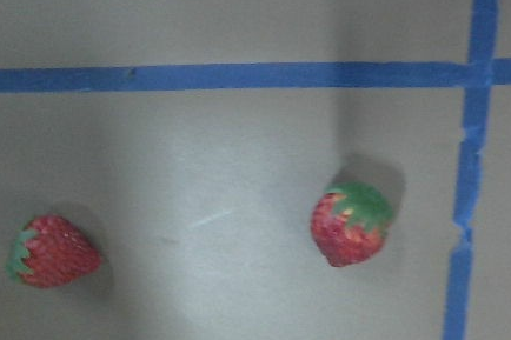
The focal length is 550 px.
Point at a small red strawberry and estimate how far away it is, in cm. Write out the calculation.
Pixel: (51, 255)
Opposite edges: (22, 230), (72, 280)
Span in pixels = √((72 - 22)² + (280 - 230)²) = 71 px
Actual span ≈ 2.9 cm
Distance from the camera = focal length × actual span / span in pixels = 550 × 2.9 / 71 = 22.5 cm
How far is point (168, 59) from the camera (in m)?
0.220
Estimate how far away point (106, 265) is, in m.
0.250
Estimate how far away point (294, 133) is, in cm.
22.2
